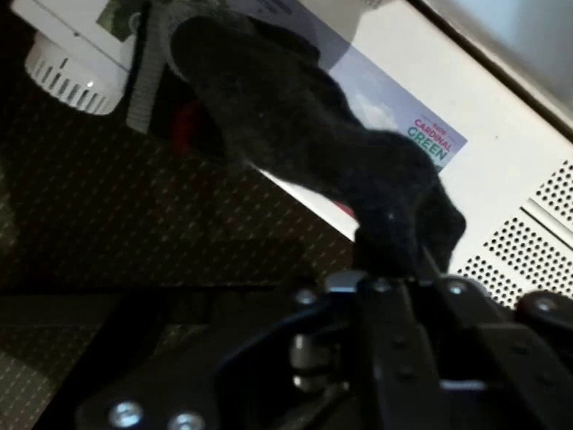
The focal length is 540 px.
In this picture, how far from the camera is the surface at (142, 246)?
39 inches
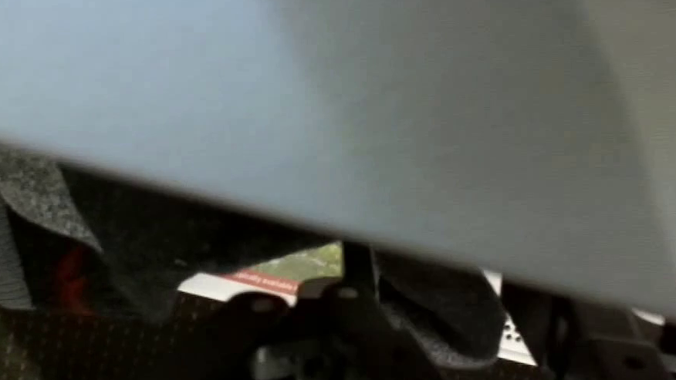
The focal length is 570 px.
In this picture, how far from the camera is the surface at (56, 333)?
36 inches
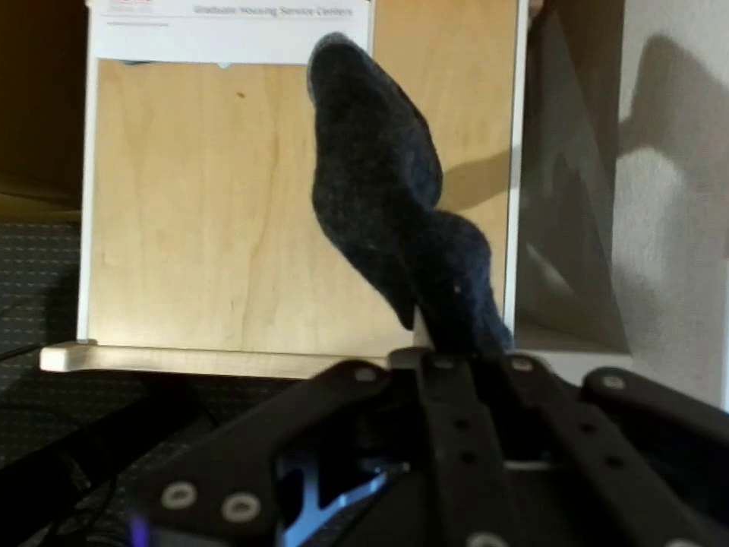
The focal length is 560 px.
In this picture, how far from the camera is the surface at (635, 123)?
20 inches
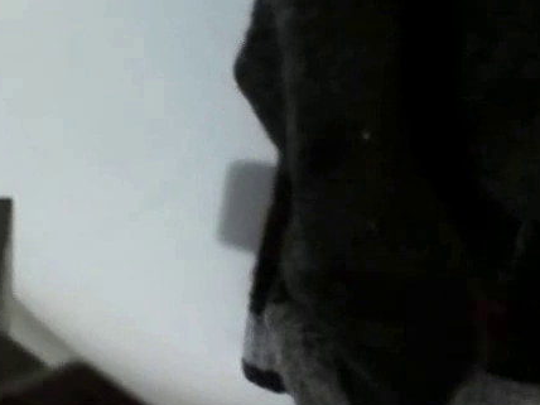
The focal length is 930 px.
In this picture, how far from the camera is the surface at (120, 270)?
9 inches
